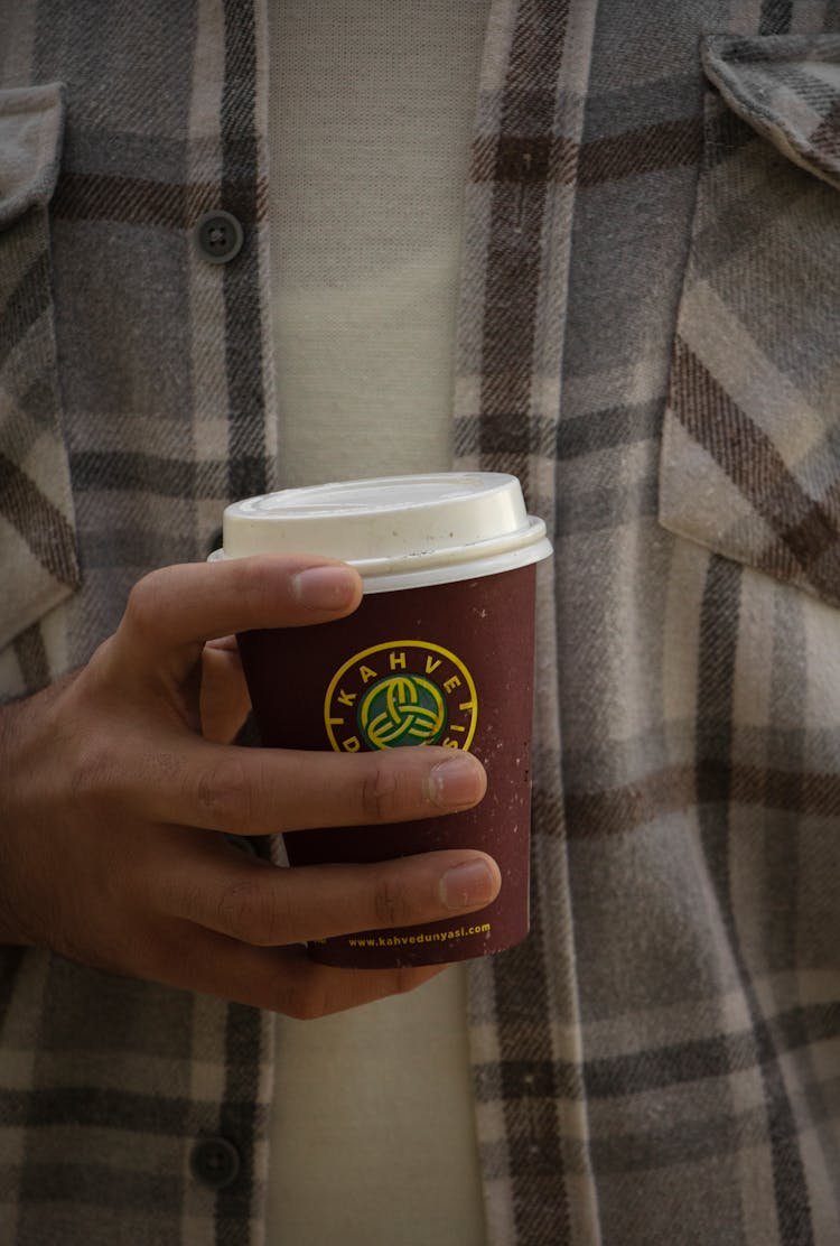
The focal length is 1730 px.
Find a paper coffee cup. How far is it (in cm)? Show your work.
Position in the image: (410, 675)
Edge pixels: (388, 480), (440, 963)
Apparent size = √((440 - 388)² + (963 - 480)²) = 486 px
True size ≈ 12.4 cm
Distance from the camera = focal length · true size / apparent size = 1730 · 12.4 / 486 = 44.1 cm
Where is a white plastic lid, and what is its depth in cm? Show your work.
Position in the image: (395, 527)
Edge pixels: (223, 524), (544, 530)
Apparent size = √((544 - 223)² + (530 - 524)²) = 321 px
True size ≈ 8.1 cm
Distance from the camera = focal length · true size / apparent size = 1730 · 8.1 / 321 = 43.7 cm
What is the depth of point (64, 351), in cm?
55.3
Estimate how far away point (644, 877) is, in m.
0.549
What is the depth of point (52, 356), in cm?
54.8
